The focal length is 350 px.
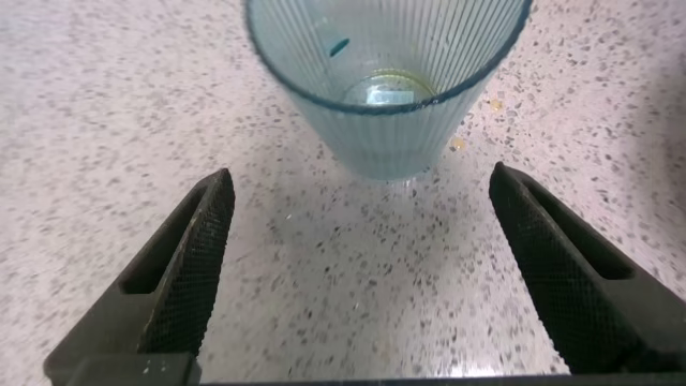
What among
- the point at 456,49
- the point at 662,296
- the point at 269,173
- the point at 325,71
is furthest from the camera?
the point at 269,173

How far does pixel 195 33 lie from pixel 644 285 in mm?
267

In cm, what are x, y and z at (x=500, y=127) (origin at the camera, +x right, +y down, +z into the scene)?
(9.2, -3.6, 19.3)

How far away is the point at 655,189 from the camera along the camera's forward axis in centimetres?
17.5

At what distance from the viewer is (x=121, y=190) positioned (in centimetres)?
22.1

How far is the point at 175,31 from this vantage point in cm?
24.2

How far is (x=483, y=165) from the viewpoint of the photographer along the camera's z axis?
190 millimetres

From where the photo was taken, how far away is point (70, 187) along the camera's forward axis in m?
0.227

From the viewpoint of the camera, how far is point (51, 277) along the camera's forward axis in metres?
0.215

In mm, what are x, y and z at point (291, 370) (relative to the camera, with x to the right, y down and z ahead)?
(-24, 95, 183)

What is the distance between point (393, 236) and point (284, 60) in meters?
0.110

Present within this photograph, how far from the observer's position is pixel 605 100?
187mm

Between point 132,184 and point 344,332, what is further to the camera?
point 132,184

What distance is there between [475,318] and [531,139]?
10.1cm

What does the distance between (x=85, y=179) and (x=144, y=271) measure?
0.189 meters

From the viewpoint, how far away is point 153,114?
23.0 cm

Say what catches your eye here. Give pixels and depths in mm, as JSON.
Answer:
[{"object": "cup", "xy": [387, 97], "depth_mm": 203}]

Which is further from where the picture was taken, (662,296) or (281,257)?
(281,257)
